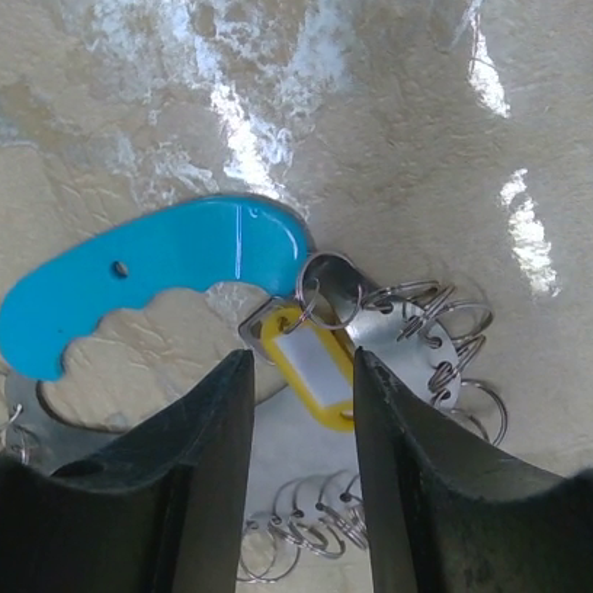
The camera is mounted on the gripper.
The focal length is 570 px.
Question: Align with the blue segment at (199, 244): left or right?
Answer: left

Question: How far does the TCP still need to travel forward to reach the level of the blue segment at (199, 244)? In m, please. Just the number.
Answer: 0.038

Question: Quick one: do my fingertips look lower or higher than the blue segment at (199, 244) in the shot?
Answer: lower

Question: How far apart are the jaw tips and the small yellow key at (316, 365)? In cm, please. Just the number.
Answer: 3.0

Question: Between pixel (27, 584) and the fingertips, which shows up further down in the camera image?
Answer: pixel (27, 584)

